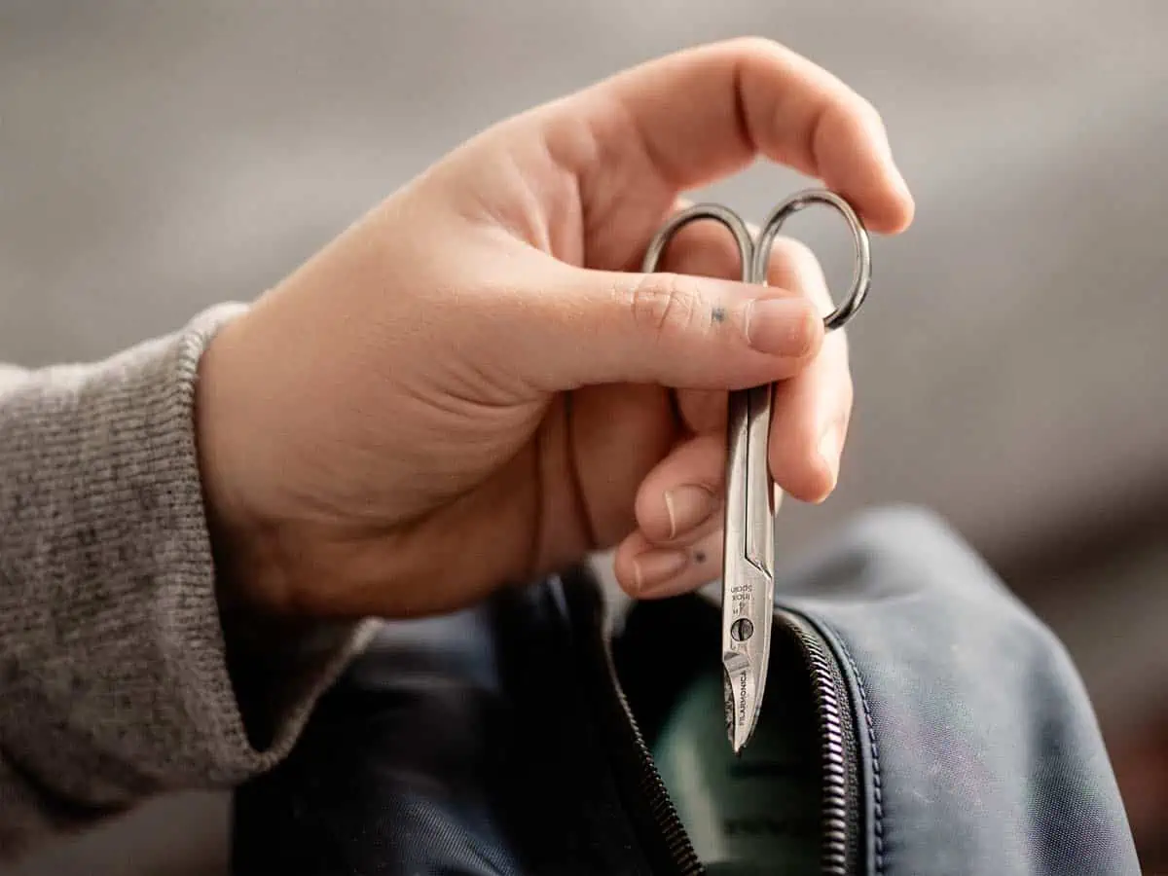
the stainless steel scissors at column 753, row 460 depth value - 333 millimeters
the stainless steel scissors at column 753, row 460 overall length - 103 millimeters
